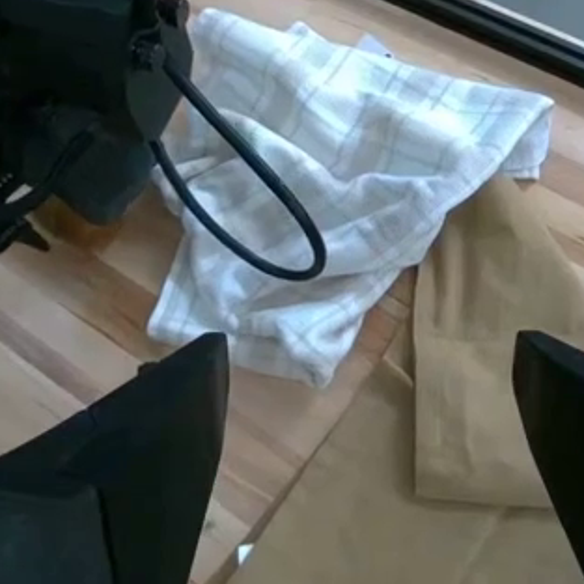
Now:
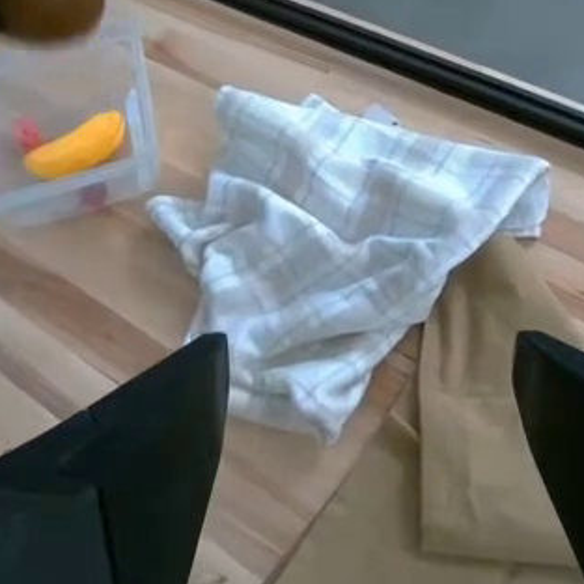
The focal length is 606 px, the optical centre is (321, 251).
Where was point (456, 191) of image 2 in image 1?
[457, 127]
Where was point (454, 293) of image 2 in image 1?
[449, 234]
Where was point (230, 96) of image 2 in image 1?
[212, 19]
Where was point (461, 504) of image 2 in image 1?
[455, 450]
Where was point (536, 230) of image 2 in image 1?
[535, 171]
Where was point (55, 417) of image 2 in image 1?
[26, 362]
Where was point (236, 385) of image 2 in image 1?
[221, 329]
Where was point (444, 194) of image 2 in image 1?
[445, 131]
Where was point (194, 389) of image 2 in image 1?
on the gripper
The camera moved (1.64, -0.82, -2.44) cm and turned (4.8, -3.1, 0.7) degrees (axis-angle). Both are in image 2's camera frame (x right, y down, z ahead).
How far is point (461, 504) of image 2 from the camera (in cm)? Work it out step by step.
Same point in image 1: (455, 450)
Lens distortion: small
With the camera's turn undone = (455, 450) rotated by (-4.8, 3.1, -0.7) degrees = (498, 509)
Parallax in x = 498 - 461 = 37 px
Pixels from centre = 498 - 321 = 177 px
Depth = (focal length * move right - pixels from centre * move ahead) / parallax = (606 * 1.64 - 177 * (-2.44)) / 37 = (993.84 - (-431.88)) / 37 = 1425.72 / 37 = 38.5 cm
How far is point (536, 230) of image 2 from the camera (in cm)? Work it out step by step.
Same point in image 1: (535, 171)
Lens distortion: small
With the camera's turn undone = (535, 171) rotated by (-4.8, 3.1, -0.7) degrees = (570, 218)
Parallax in x = 570 - 536 = 34 px
Pixels from centre = 570 - 321 = 249 px
Depth = (focal length * move right - pixels from centre * move ahead) / parallax = (606 * 1.64 - 249 * (-2.44)) / 34 = (993.84 - (-607.56)) / 34 = 1601.4 / 34 = 47.1 cm
